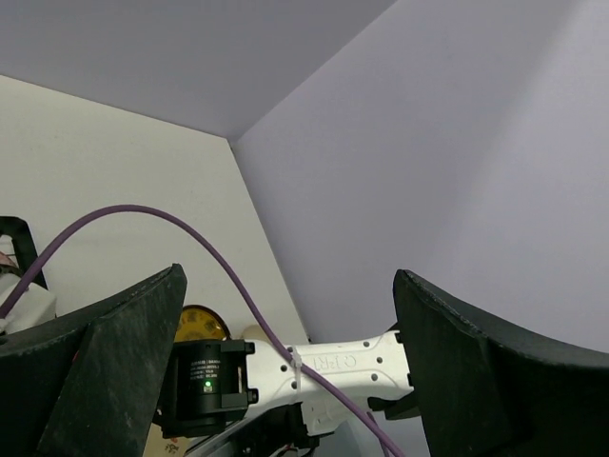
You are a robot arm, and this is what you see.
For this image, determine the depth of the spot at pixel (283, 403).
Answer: 36.8 centimeters
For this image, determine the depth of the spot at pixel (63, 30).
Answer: 63.4 centimeters
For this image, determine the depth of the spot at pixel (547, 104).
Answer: 72.5 centimeters
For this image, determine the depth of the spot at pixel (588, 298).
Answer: 69.0 centimeters
